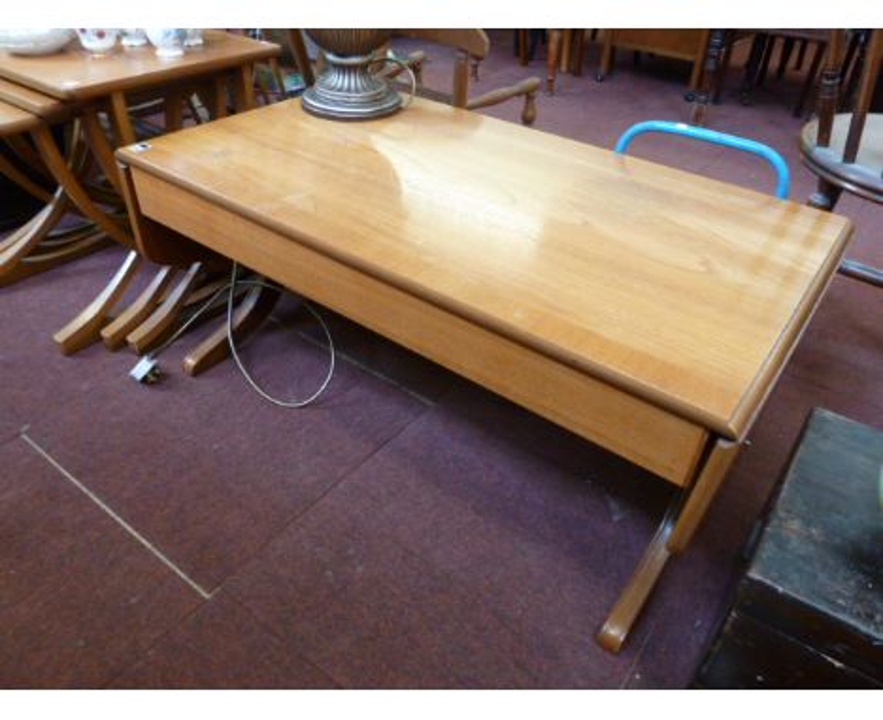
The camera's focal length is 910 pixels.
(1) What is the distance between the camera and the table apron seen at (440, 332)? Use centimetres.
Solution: 121.1 centimetres
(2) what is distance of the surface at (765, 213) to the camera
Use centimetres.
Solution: 136.3 centimetres
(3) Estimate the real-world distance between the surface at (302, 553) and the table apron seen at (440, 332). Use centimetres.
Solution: 47.3 centimetres
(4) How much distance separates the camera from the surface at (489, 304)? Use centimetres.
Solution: 115.4 centimetres
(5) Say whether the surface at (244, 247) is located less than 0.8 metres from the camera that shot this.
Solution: No
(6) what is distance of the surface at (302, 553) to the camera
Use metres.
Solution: 1.448 metres
